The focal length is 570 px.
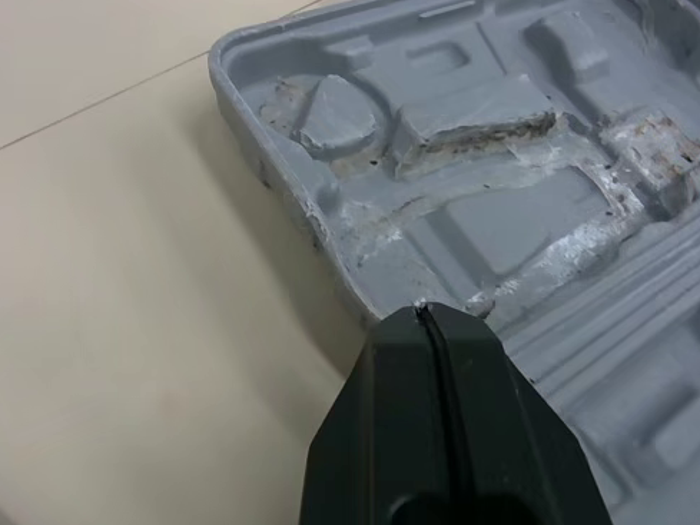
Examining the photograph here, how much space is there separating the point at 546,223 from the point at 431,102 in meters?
0.053

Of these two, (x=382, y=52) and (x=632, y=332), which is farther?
(x=382, y=52)

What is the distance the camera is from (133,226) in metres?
0.163

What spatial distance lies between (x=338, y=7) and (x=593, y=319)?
0.404 ft

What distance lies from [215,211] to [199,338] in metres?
0.041

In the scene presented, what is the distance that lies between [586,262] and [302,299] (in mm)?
86

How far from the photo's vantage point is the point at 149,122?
18.4 centimetres

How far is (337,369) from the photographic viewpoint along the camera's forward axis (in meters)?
0.147

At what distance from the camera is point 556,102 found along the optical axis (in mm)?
201

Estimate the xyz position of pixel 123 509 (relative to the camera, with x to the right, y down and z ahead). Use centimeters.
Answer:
(-5.0, 5.5, 12.4)

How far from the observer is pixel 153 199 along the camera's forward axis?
0.169 meters

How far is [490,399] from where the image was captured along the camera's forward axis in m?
0.065

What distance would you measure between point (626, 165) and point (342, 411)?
0.546 ft

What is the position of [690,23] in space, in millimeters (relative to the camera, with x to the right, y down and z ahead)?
(138, -97, 220)

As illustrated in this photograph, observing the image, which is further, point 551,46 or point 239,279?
point 551,46

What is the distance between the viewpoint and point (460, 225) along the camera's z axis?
0.168 m

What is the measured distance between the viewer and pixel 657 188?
187mm

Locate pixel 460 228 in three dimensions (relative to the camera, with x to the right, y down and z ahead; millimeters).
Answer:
(33, -10, 168)

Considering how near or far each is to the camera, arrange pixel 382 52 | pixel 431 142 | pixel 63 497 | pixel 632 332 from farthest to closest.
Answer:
pixel 382 52 → pixel 431 142 → pixel 632 332 → pixel 63 497

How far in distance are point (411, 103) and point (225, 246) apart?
0.240 ft

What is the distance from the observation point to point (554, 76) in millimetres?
207

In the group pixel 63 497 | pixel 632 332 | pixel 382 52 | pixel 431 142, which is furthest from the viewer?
pixel 382 52

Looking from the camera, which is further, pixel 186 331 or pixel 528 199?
pixel 528 199
